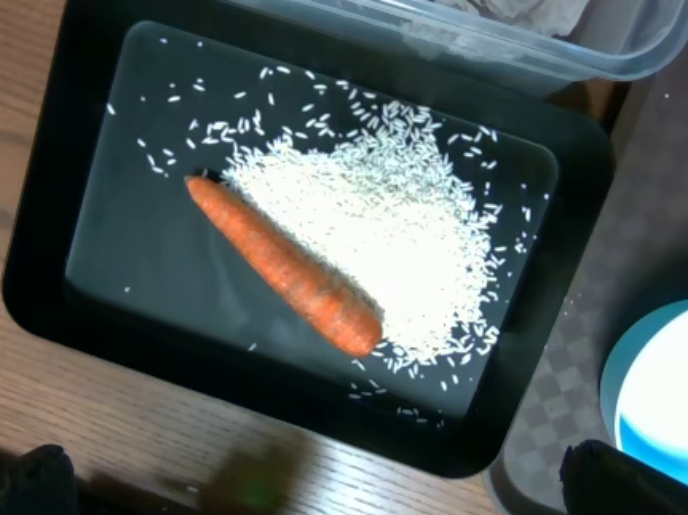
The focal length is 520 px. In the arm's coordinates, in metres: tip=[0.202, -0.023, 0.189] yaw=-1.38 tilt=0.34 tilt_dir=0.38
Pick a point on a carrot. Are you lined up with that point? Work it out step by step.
Carrot: at (323, 300)
Where the gripper would land: (336, 314)
Gap right in the image ≈ -0.007 m
Gap up in the image ≈ 0.006 m
Image right, in the arm's axes = (cos(yaw), sin(yaw)) = (cos(-1.38), sin(-1.38)) = (0.190, -0.982)
Image up, in the arm's axes = (-sin(yaw), cos(yaw)) = (0.982, 0.190)
Move = gap right × image right + gap up × image up = -0.007 × (0.190, -0.982) + 0.006 × (0.982, 0.190) = (0.005, 0.008) m
Goal = tip + move = (0.202, -0.023) + (0.005, 0.008) = (0.207, -0.015) m
Length of the move = √(0.005² + 0.008²) = 0.009 m
Lined up (within 0.02 m)? 0.009 < 0.02, so yes
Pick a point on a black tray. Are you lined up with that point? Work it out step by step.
Black tray: at (146, 327)
Where the gripper would land: (336, 314)
Gap right in the image ≈ -0.112 m
Gap up in the image ≈ -0.015 m
Image right, in the arm's axes = (cos(yaw), sin(yaw)) = (cos(-1.38), sin(-1.38)) = (0.190, -0.982)
Image up, in the arm's axes = (-sin(yaw), cos(yaw)) = (0.982, 0.190)
Move = gap right × image right + gap up × image up = -0.112 × (0.190, -0.982) + (-0.015) × (0.982, 0.190) = (-0.036, 0.107) m
Goal = tip + move = (0.202, -0.023) + (-0.036, 0.107) = (0.166, 0.084) m
Length of the move = √((-0.036)² + 0.107²) = 0.113 m
Lined up (within 0.02 m)? 0.113 ≥ 0.02, so no
